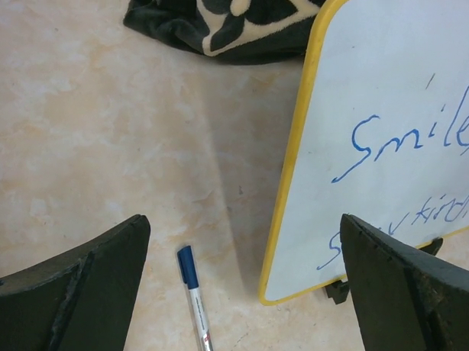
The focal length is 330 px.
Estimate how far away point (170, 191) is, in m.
0.349
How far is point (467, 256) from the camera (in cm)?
46.2
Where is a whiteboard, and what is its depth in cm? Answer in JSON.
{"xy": [428, 111], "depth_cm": 24.1}
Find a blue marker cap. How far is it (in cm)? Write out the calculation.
Pixel: (185, 253)
Edge pixels: (183, 247), (191, 288)
Apparent size = sqrt((191 - 183)**2 + (288 - 247)**2) = 42 px
Physical size ~ 4.1 cm
Distance from the camera = focal length * physical size / apparent size = 330 * 4.1 / 42 = 32.2 cm
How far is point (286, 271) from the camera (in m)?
0.295
